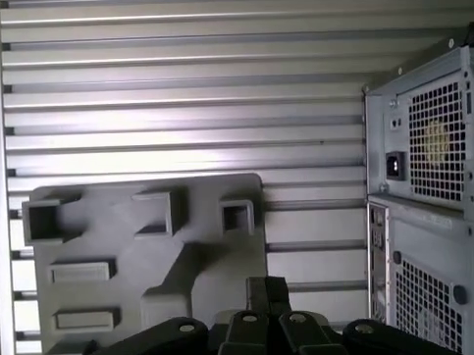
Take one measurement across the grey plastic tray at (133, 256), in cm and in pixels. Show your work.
Actual span ≈ 21.4 cm
Edge pixels: (38, 278), (265, 260)
Span in pixels = √((265 - 38)² + (278 - 260)²) = 228 px
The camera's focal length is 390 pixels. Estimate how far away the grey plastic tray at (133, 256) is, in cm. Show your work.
Depth = focal length · actual span / span in pixels = 390 · 21.4 / 228 = 36.6 cm
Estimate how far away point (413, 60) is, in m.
0.255
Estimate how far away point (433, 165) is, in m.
0.266
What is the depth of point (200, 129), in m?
0.364
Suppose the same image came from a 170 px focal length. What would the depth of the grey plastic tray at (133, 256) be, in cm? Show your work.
Depth = focal length · actual span / span in pixels = 170 · 21.4 / 228 = 16.0 cm
